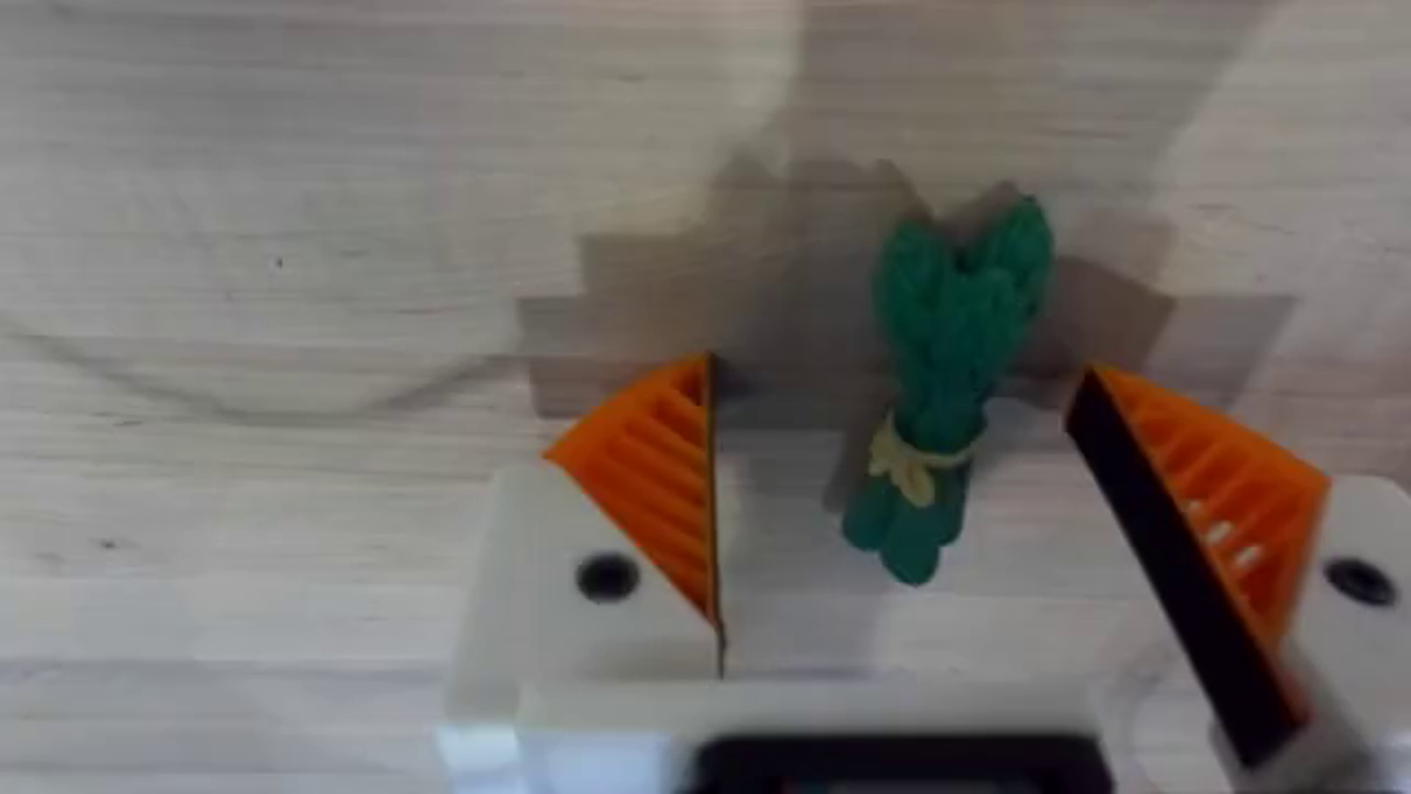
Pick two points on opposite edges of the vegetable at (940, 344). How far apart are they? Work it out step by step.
Actual size ≈ 8.2 cm
Endpoints: (877, 551), (975, 231)
Size in pixels = sqrt((975 - 877)^2 + (551 - 231)^2) = 335 px
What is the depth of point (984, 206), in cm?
16.6
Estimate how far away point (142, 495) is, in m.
0.21
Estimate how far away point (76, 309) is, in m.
0.18
